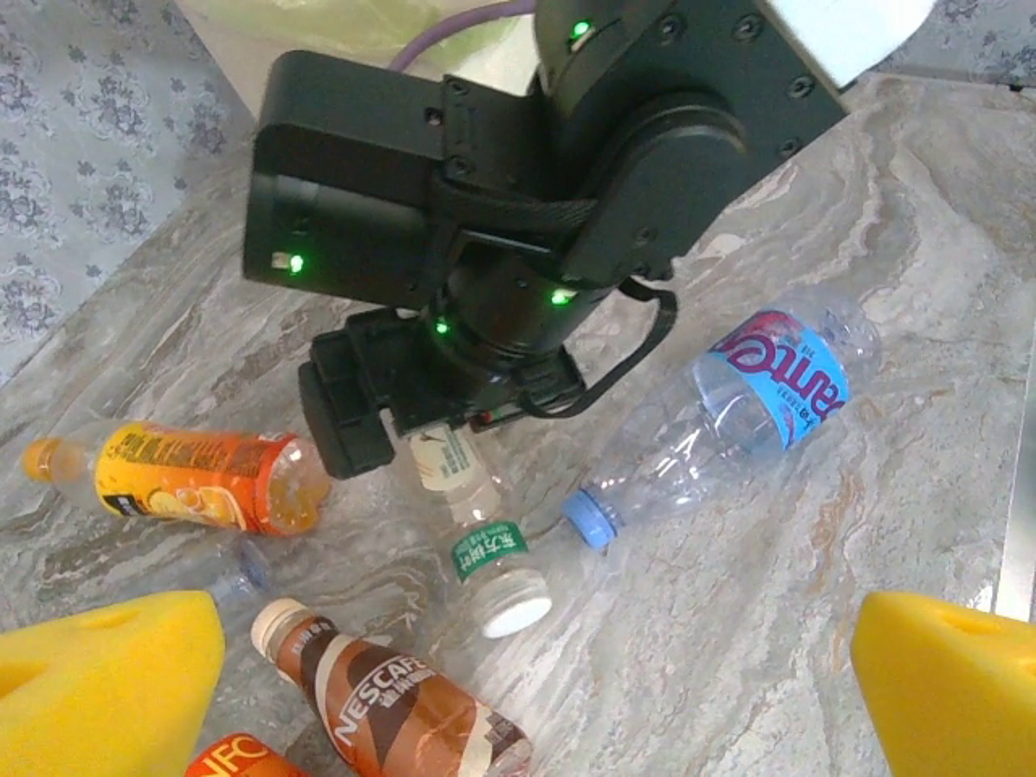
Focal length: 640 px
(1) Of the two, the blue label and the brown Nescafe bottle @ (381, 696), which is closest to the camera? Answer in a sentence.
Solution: It's the brown Nescafe bottle.
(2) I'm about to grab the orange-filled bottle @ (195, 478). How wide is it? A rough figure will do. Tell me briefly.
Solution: 2 inches or so.
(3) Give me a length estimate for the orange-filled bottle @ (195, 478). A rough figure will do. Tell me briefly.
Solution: Around 8 inches long.
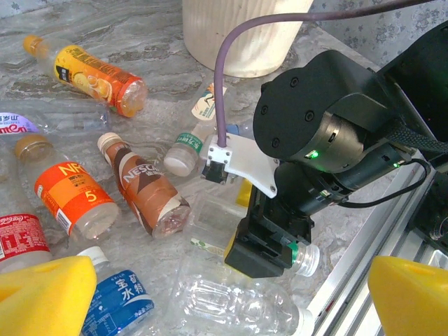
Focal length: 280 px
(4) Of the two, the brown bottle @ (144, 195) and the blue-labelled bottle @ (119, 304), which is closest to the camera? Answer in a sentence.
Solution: It's the blue-labelled bottle.
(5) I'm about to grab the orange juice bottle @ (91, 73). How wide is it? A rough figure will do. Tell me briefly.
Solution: 2 inches or so.
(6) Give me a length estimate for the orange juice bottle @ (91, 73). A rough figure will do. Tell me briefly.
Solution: Around 8 inches long.
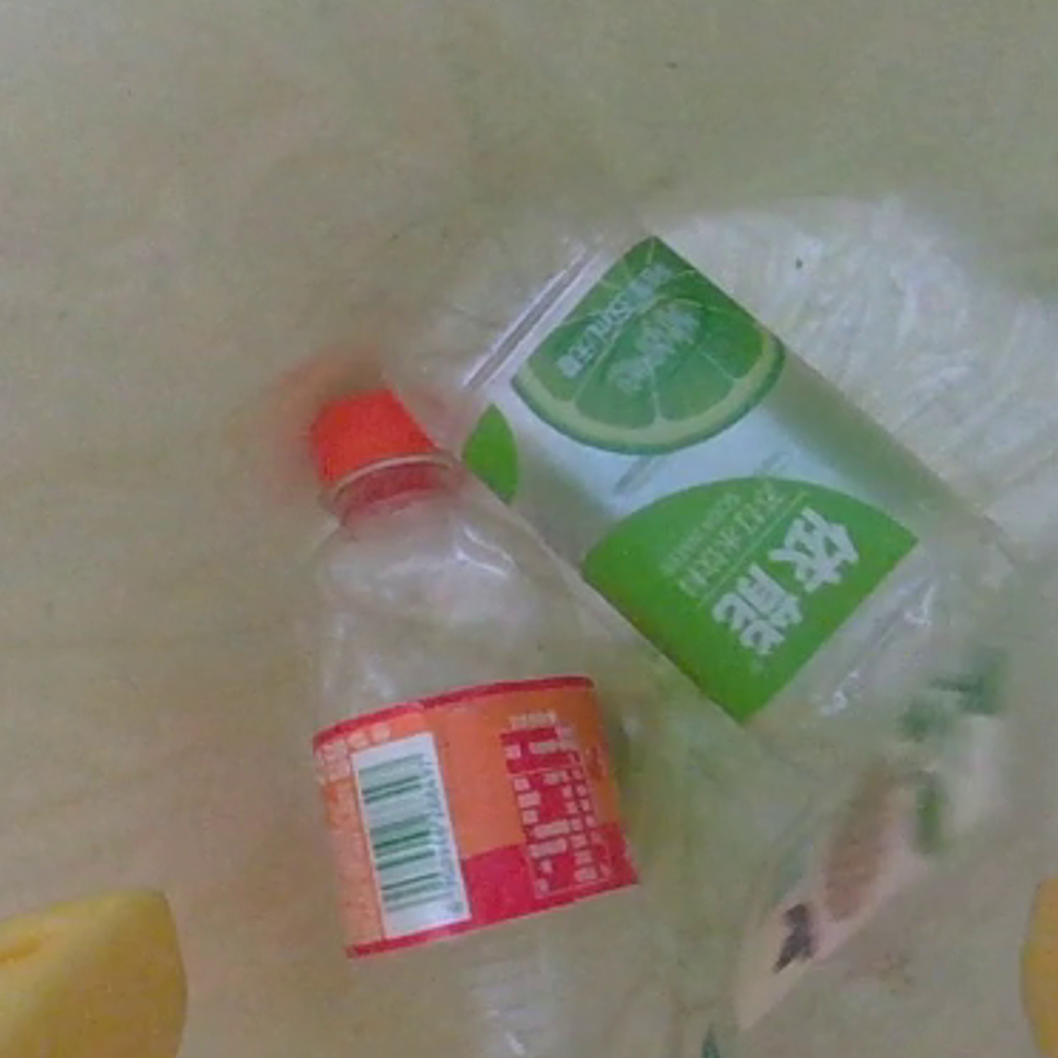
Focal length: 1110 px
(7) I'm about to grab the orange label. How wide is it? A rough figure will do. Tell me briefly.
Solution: 2 inches or so.
